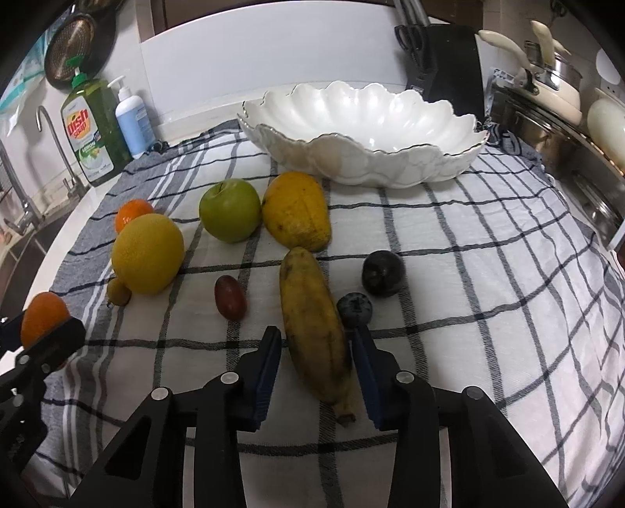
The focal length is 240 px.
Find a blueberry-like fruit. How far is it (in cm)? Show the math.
Location: (383, 267)
Edge pixels: (383, 250), (383, 296)
Span in pixels = 296 - 250 = 46 px
Actual span ≈ 2.8 cm
Depth = focal length × actual span / span in pixels = 240 × 2.8 / 46 = 14.6 cm
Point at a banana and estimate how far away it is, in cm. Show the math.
Location: (315, 335)
Edge pixels: (288, 344), (342, 329)
Span in pixels = √((342 - 288)² + (344 - 329)²) = 56 px
Actual span ≈ 2.8 cm
Depth = focal length × actual span / span in pixels = 240 × 2.8 / 56 = 12.0 cm
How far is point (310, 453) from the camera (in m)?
0.094
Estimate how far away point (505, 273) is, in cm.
15.4
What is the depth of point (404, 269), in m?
0.142
